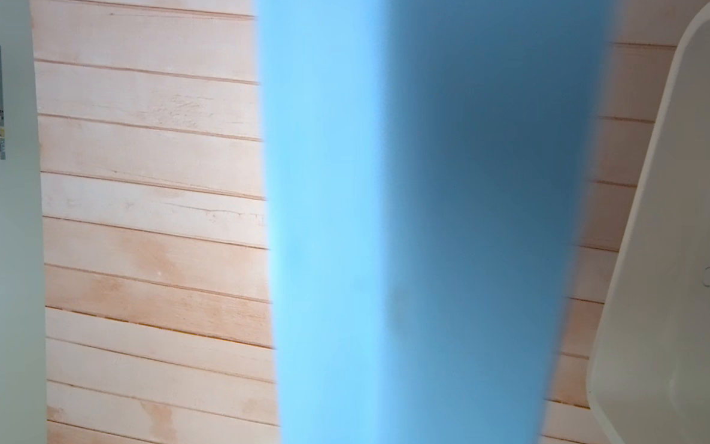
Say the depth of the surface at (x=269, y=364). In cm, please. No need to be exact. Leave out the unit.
60
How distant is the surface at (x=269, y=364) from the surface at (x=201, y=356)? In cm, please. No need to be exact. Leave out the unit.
11
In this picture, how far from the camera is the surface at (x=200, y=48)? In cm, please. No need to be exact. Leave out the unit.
57
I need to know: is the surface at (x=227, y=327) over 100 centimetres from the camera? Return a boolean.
False
